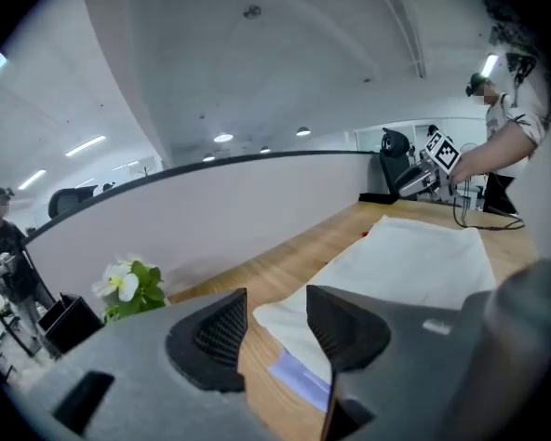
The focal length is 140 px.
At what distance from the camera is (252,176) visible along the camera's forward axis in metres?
0.314

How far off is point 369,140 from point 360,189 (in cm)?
556.3

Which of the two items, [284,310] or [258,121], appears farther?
[258,121]

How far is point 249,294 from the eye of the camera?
0.792ft

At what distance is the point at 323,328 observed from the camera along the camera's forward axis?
0.069 meters

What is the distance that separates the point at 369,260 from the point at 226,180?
0.340m

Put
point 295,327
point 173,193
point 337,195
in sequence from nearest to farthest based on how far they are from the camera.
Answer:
point 295,327 < point 173,193 < point 337,195

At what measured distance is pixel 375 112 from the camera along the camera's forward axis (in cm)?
335.4

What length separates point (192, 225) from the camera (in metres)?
0.258

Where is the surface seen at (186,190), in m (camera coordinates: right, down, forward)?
(-0.170, -0.058, 0.239)

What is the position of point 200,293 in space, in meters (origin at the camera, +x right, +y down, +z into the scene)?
(-0.157, 0.154, 0.254)

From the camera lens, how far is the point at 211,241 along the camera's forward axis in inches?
11.30

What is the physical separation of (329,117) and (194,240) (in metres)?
6.263

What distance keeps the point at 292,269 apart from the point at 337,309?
23.9 centimetres

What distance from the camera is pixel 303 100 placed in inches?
155.10

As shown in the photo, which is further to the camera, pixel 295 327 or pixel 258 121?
pixel 258 121

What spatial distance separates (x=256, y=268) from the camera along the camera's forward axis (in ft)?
1.035

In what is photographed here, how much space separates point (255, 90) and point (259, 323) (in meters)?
4.796

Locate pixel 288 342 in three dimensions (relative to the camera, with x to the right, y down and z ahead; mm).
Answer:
(17, 156, 145)

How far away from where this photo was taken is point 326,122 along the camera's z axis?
475.0 cm

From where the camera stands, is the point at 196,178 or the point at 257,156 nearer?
the point at 196,178

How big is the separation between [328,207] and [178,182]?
47.2 cm

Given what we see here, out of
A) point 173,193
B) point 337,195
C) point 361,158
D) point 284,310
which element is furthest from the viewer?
point 361,158
